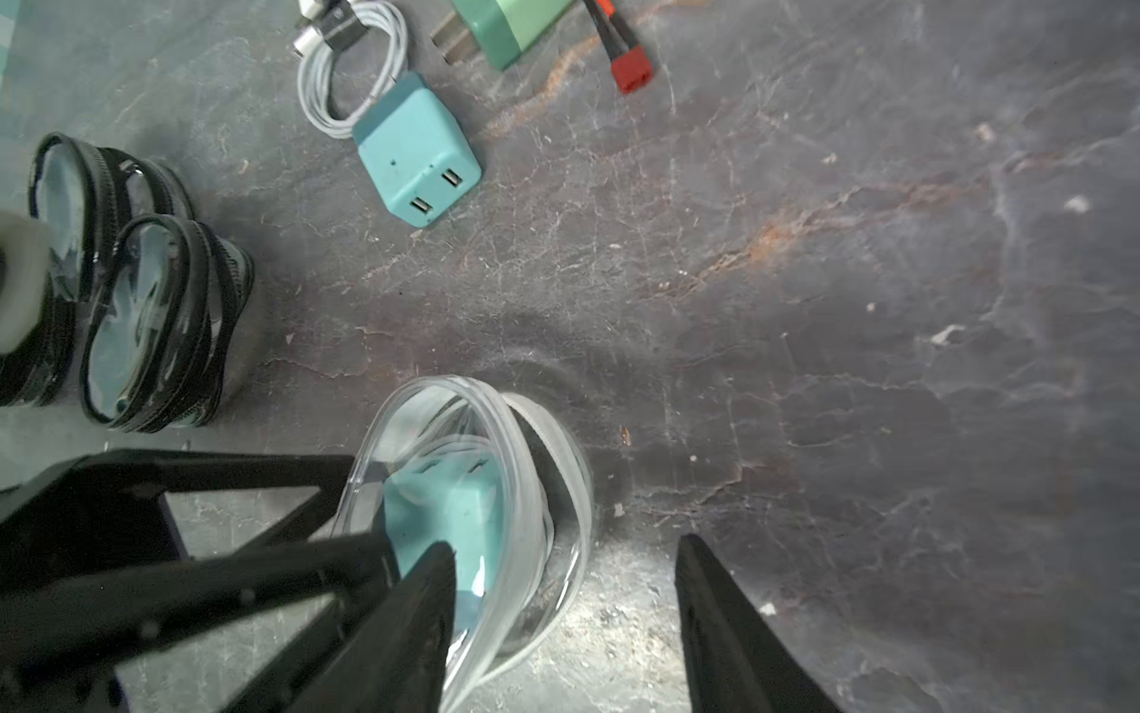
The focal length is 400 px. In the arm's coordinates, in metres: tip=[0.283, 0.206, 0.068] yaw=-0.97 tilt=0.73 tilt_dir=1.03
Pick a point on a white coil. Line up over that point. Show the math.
White coil: at (347, 79)
Spot straight below the gripper: (613, 523)
Gap right in the image ≈ -0.145 m
Gap up in the image ≈ 0.206 m
Image right, in the arm's axes = (cos(yaw), sin(yaw)) = (cos(-0.97), sin(-0.97)) = (0.565, -0.825)
Image up, in the arm's axes = (-sin(yaw), cos(yaw)) = (0.825, 0.565)
Move = gap right · image right + gap up · image up = -0.145 · (0.565, -0.825) + 0.206 · (0.825, 0.565) = (0.088, 0.236) m
Goal = tip + move = (0.283, 0.206) + (0.088, 0.236) = (0.371, 0.442) m
Distance to move = √(0.088² + 0.236²) = 0.252 m
Lined up to begin with (within 0.02 m)? 0.252 ≥ 0.02, so no
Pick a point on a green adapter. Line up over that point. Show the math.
Green adapter: at (513, 23)
Spot straight below the gripper: (613, 523)
Gap right in the image ≈ -0.035 m
Gap up in the image ≈ 0.186 m
Image right, in the arm's axes = (cos(yaw), sin(yaw)) = (cos(-0.97), sin(-0.97)) = (0.565, -0.825)
Image up, in the arm's axes = (-sin(yaw), cos(yaw)) = (0.825, 0.565)
Move = gap right · image right + gap up · image up = -0.035 · (0.565, -0.825) + 0.186 · (0.825, 0.565) = (0.134, 0.134) m
Goal = tip + move = (0.283, 0.206) + (0.134, 0.134) = (0.417, 0.340) m
Distance to move = √(0.134² + 0.134²) = 0.190 m
Lined up to begin with (within 0.02 m)? 0.190 ≥ 0.02, so no
